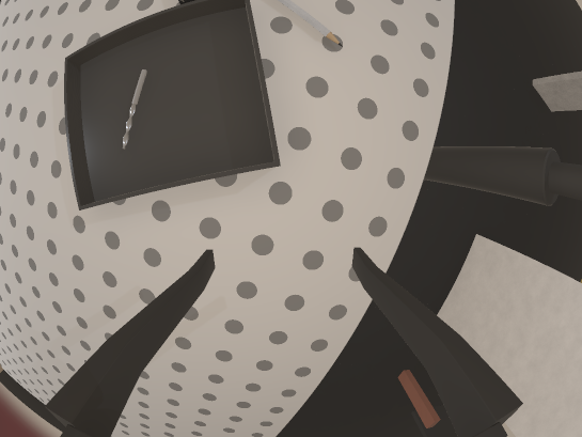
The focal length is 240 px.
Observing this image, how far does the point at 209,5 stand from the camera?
0.140 m

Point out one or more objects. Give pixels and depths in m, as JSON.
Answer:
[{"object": "tray", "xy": [175, 105], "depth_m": 0.171}, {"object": "pencil", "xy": [302, 14], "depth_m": 0.158}]

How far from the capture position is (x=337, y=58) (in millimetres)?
178

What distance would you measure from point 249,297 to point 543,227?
84.54 inches

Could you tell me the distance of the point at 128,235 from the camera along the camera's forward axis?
0.641 feet

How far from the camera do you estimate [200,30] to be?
156mm

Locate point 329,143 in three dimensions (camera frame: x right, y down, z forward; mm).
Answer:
(33, -62, 196)

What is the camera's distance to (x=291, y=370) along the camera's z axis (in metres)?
0.252

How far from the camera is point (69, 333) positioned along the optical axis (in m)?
0.217

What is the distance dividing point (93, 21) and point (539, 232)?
7.616 feet

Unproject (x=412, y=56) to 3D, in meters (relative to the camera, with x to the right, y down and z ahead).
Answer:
(0.124, -0.157, 0.182)

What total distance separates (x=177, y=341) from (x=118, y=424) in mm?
366

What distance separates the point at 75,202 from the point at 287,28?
269mm

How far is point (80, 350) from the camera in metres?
0.225

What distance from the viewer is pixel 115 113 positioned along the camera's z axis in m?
0.165

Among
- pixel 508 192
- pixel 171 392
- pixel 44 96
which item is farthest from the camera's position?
pixel 508 192

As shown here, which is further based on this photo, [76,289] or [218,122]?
[76,289]

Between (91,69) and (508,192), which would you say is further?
(508,192)
